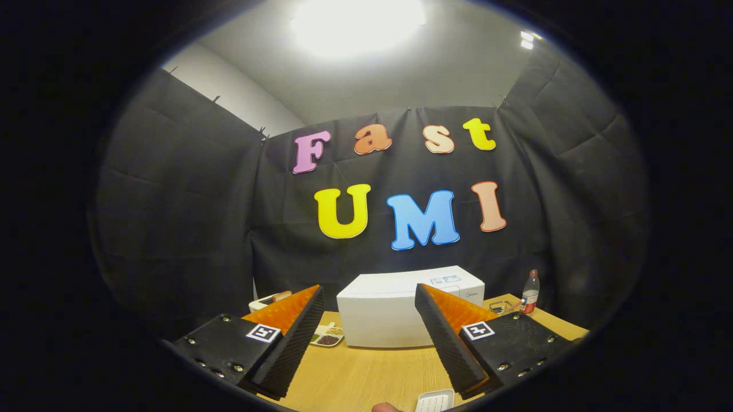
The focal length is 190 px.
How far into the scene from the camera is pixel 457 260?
0.80 metres

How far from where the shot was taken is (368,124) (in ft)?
3.57

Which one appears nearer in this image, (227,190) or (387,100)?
(227,190)

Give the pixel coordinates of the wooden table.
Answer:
(366, 375)

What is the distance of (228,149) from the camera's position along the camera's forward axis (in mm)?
821

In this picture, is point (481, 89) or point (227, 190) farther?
point (481, 89)

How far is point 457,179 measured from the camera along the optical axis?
2.952 ft

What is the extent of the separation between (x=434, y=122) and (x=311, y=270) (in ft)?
4.06

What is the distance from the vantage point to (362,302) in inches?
16.96

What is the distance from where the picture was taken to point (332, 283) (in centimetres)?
85.5

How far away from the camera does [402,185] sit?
3.077 feet

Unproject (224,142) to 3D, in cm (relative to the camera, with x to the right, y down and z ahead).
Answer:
(-88.6, -49.4, 78.7)

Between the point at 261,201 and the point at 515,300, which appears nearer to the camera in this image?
the point at 515,300

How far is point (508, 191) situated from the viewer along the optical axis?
0.81 meters

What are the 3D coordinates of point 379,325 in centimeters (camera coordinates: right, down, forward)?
(2.1, 34.2, 41.6)

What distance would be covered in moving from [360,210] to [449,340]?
88.6cm

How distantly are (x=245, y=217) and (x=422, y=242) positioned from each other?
3.242 feet

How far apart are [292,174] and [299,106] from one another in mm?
1861
